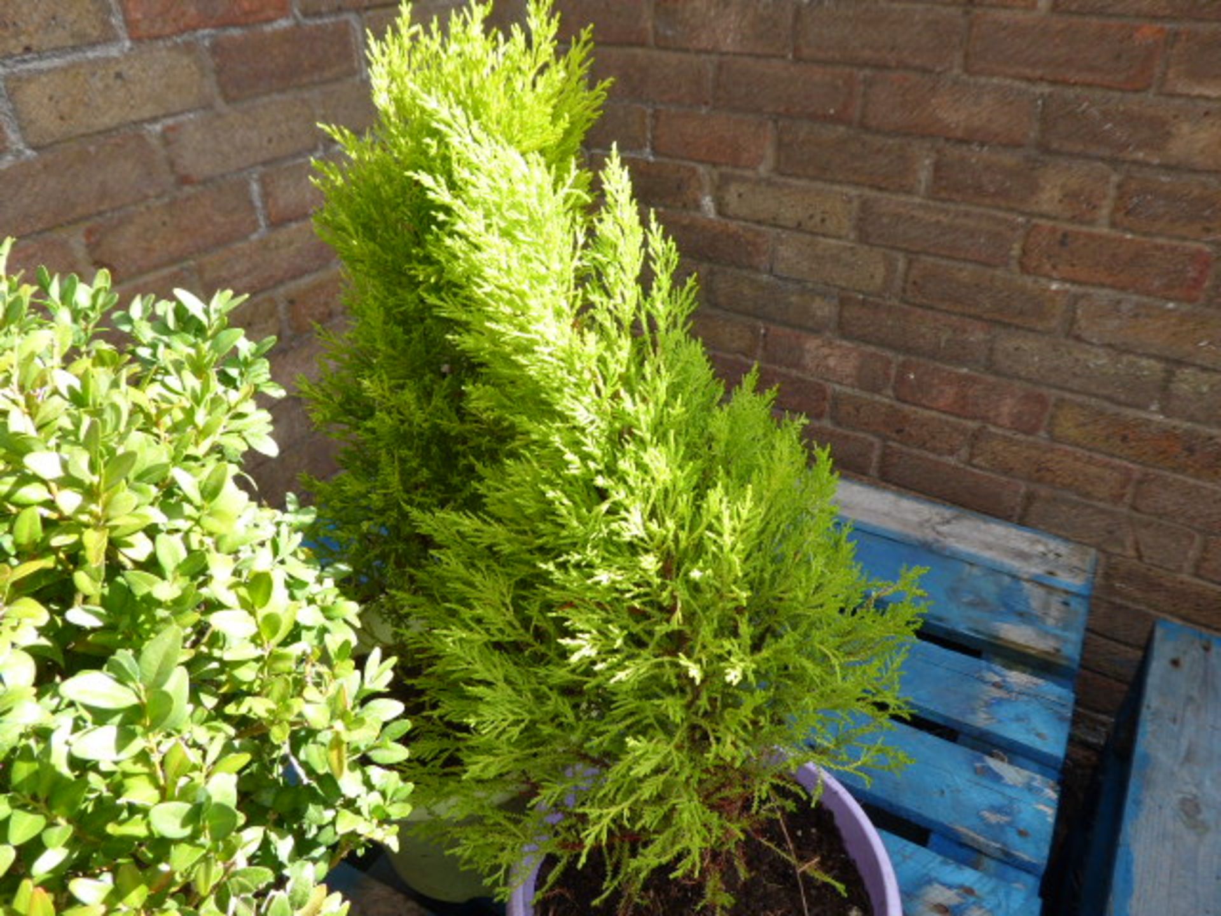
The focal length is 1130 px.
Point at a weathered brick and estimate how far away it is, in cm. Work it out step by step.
Position in the image: (109, 91)
Opposite edges: (16, 111), (206, 72)
Size in the image = √((206 − 16)² + (111 − 72)²) = 194 px
True size ≈ 17.8 cm
Distance = focal length × true size / size in the image = 1130 × 17.8 / 194 = 103.7 cm
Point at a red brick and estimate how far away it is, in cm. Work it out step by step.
Position in the image: (1065, 50)
Opposite edges: (970, 43), (1158, 55)
Size in the image = √((1158 − 970)² + (55 − 43)²) = 188 px
True size ≈ 18.1 cm
Distance = focal length × true size / size in the image = 1130 × 18.1 / 188 = 108.8 cm
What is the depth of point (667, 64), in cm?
132.4
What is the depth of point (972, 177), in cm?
118.7
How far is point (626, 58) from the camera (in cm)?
135.1
